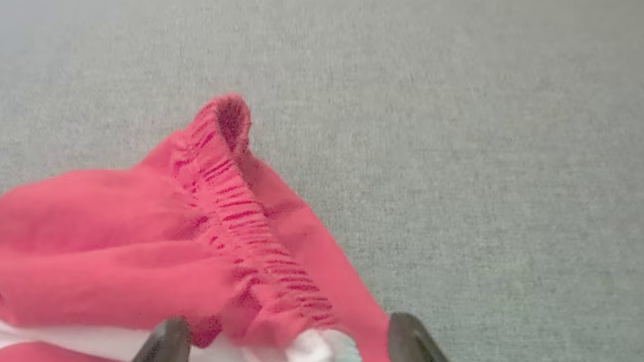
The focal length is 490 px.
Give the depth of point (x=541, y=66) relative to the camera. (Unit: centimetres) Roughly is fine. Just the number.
27

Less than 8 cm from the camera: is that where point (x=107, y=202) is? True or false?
False.

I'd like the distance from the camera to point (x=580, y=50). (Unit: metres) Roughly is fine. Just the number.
0.29

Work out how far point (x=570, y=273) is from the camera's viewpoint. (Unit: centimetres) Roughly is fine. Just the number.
19

